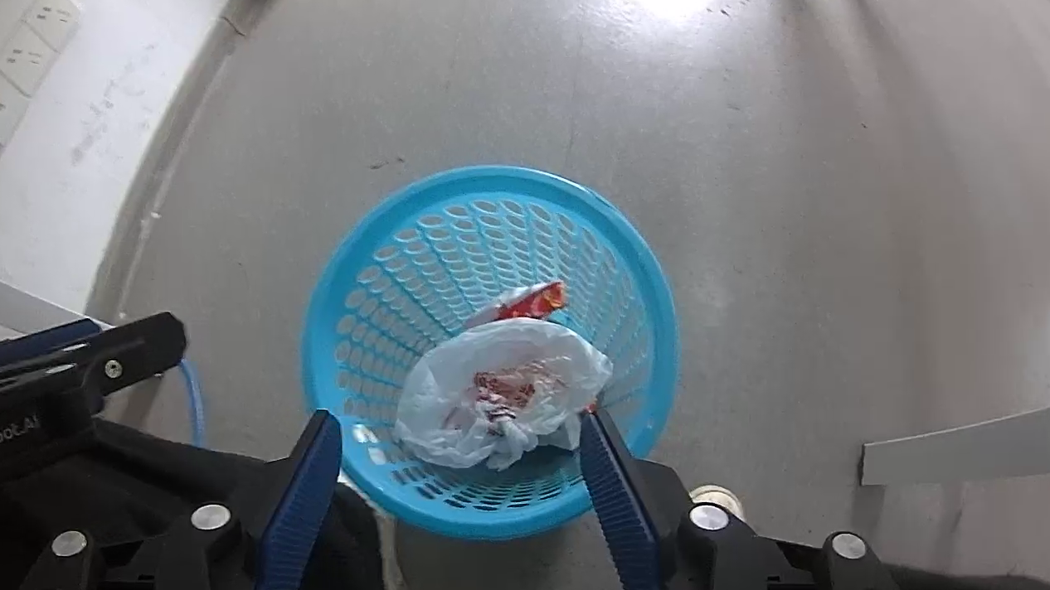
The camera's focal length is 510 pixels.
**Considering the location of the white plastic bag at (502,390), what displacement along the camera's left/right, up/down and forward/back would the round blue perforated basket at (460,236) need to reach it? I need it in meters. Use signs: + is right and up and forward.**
[0.037, -0.138, 0.004]

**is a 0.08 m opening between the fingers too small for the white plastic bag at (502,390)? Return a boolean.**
True

